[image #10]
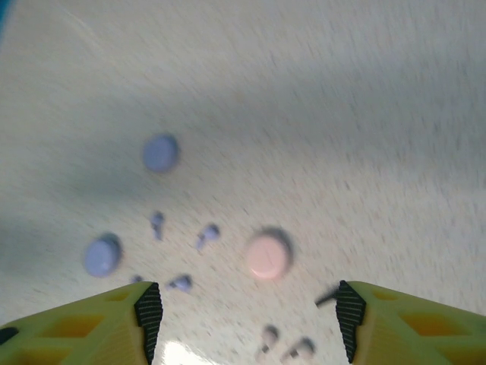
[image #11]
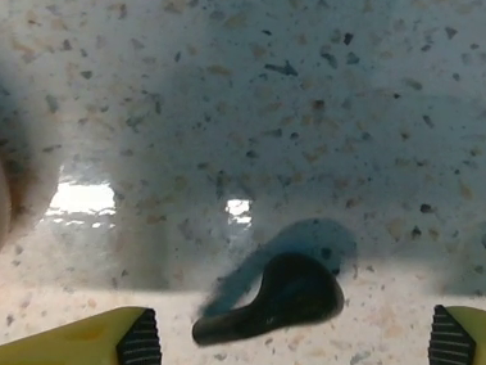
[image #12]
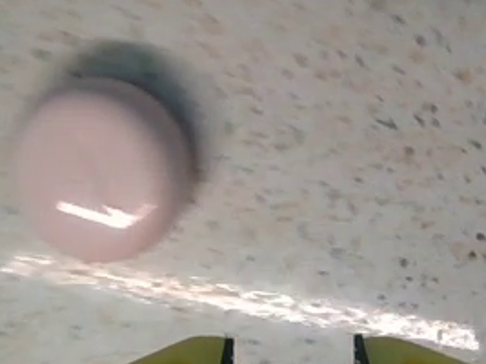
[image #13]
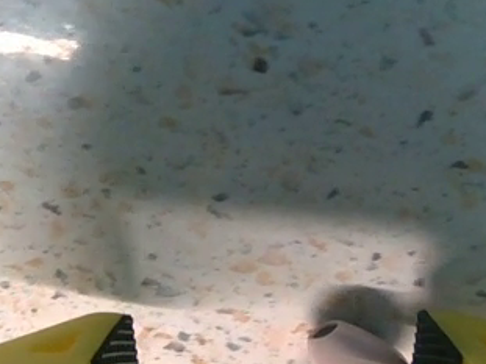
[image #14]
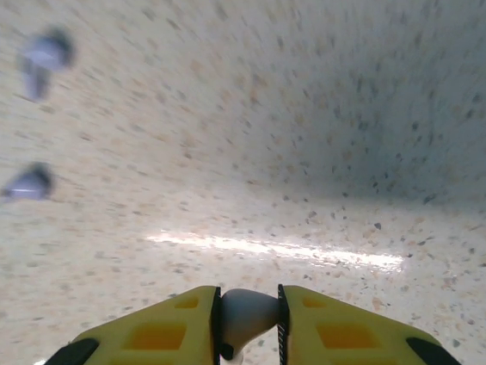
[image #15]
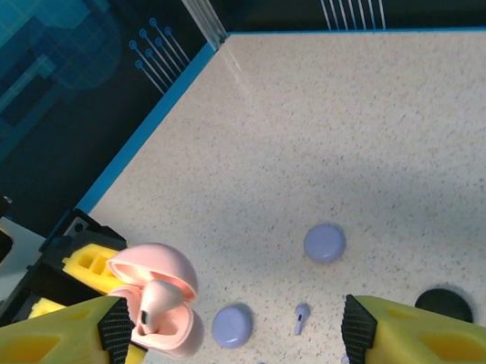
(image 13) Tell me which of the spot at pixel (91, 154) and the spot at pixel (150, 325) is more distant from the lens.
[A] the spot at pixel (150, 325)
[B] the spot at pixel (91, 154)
[A] the spot at pixel (150, 325)
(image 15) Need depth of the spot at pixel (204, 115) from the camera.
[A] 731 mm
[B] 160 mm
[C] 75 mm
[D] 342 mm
[A] 731 mm
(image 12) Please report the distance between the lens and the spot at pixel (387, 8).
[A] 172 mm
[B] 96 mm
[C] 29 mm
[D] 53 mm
[A] 172 mm
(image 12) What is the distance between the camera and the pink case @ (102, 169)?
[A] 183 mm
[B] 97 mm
[A] 183 mm
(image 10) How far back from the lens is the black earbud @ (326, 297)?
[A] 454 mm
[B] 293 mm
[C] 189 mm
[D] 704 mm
[B] 293 mm
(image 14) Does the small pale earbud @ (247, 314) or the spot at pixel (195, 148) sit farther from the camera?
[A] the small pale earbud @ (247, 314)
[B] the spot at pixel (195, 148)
[B] the spot at pixel (195, 148)
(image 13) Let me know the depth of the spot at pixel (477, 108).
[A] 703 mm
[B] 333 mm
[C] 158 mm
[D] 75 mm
[D] 75 mm
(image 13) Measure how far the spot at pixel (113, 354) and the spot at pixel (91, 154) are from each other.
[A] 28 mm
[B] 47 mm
[A] 28 mm
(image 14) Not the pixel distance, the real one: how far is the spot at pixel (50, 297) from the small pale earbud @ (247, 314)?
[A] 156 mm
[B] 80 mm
[A] 156 mm
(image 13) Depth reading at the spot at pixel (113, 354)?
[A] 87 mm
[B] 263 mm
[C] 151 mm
[A] 87 mm
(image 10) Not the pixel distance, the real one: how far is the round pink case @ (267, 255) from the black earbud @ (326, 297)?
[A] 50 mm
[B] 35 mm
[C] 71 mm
[C] 71 mm
